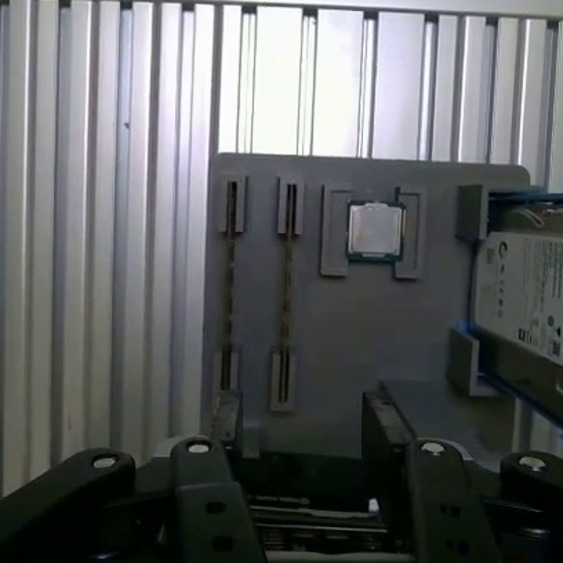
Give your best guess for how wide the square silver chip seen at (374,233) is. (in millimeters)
32 mm
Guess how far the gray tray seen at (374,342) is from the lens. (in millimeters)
354 mm
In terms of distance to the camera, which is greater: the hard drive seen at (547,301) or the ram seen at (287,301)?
the ram
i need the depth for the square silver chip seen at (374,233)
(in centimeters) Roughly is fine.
34 cm
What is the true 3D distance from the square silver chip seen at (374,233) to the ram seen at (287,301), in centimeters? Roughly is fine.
7 cm
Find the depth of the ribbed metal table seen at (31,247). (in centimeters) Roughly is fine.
36 cm
